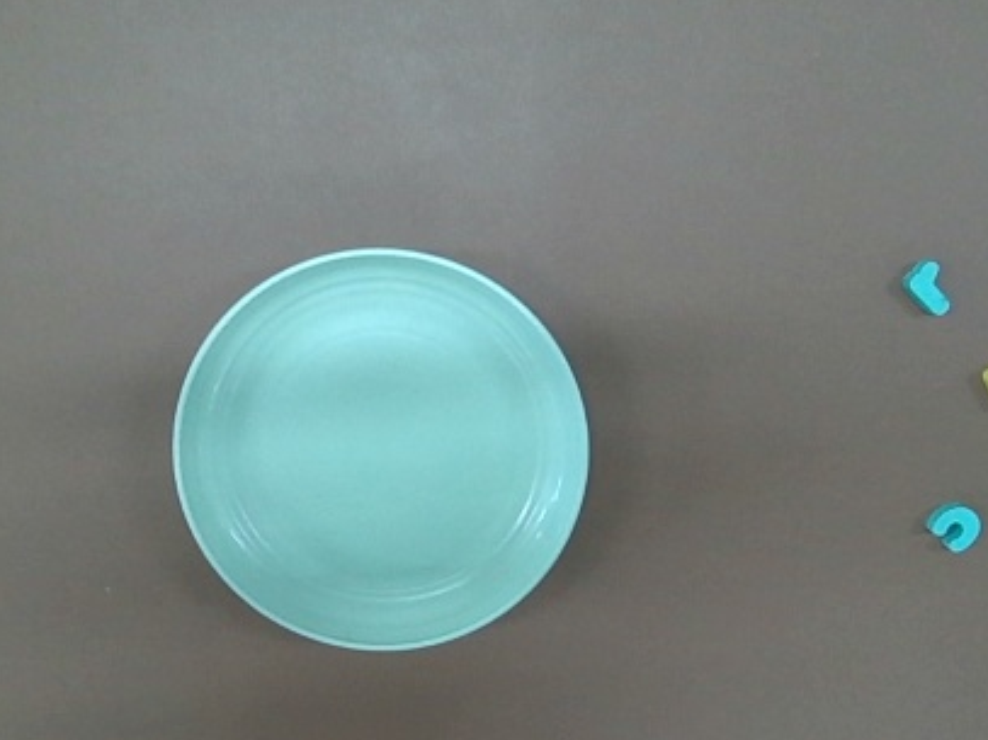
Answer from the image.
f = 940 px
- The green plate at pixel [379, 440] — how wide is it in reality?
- About 19.5 cm.
